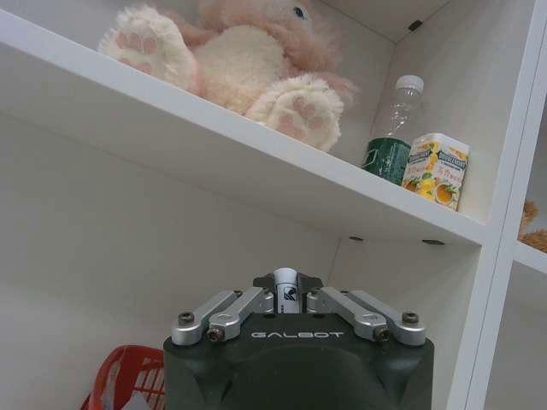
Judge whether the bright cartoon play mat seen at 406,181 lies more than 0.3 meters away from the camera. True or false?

I don't see a bright cartoon play mat.

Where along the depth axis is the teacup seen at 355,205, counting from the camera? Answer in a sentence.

I can't see the teacup here.

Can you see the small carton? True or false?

True

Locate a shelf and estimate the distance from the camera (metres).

257,163, 0.254 meters

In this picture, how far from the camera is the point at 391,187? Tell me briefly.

Close to 0.255 meters.

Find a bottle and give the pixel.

395,128

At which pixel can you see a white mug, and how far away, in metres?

I don't see any white mug in this image.

